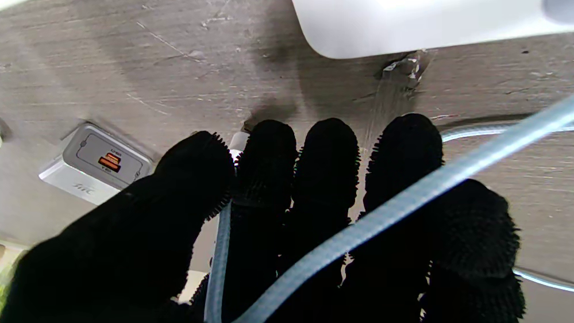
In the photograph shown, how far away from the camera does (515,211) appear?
165mm

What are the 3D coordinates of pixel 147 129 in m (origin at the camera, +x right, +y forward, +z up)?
(-0.077, 0.173, 0.018)

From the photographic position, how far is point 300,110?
0.439 feet

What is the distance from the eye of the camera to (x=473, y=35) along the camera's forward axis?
6.1cm

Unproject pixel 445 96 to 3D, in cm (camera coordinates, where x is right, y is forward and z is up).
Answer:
(5.6, 11.0, 2.3)

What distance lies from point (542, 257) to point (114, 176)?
10.81 inches

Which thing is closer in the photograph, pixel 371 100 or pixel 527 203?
pixel 371 100

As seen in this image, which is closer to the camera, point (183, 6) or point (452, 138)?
point (183, 6)

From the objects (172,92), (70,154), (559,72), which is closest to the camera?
(559,72)

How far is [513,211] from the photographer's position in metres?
0.165

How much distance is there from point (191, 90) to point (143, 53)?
2.3 centimetres

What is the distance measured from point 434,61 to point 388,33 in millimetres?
43

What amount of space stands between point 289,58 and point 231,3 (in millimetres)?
26

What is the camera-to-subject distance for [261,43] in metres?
0.108

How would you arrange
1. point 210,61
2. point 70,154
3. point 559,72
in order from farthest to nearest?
point 70,154
point 210,61
point 559,72

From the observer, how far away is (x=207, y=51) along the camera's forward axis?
0.117 meters

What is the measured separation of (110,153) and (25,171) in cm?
16.9

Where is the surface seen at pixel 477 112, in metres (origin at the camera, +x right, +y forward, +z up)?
(0.069, 0.113, 0.018)

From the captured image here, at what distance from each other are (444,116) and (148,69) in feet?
0.396

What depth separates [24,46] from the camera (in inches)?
5.34

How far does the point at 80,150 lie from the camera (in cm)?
17.4

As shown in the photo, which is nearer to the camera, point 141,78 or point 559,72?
point 559,72

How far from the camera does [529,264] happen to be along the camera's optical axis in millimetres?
221
